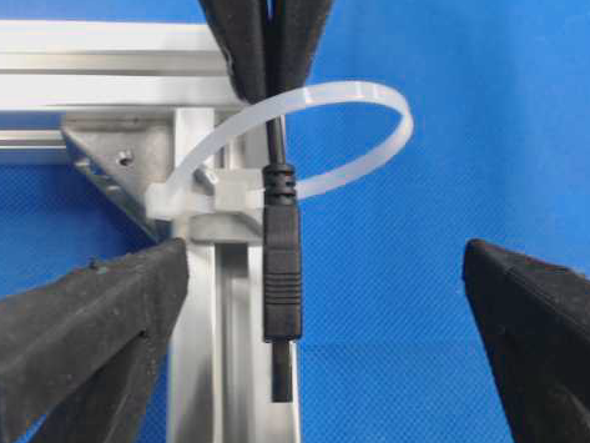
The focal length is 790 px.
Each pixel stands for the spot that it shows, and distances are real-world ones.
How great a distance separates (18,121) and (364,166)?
0.315ft

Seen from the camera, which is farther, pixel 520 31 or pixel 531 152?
pixel 520 31

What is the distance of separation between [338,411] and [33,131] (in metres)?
0.11

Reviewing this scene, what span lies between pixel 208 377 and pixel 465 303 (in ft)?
0.28

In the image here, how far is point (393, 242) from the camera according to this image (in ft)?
0.78

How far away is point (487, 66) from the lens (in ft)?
0.89

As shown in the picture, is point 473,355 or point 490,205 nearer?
point 473,355

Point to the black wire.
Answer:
(278, 135)

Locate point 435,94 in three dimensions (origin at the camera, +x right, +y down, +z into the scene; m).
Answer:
(0.047, -0.042, 0.264)

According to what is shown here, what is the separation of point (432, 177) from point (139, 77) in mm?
94

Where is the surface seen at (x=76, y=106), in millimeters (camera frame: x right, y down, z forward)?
(-58, -30, 212)

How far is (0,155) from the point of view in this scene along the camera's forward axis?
23.0 cm

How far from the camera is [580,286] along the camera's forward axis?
0.356ft

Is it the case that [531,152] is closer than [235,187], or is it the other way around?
[235,187]

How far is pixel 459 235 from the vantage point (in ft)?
0.79

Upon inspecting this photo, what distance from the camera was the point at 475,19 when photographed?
28.1cm

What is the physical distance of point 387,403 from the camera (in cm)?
21.2

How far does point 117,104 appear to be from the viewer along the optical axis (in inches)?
8.41
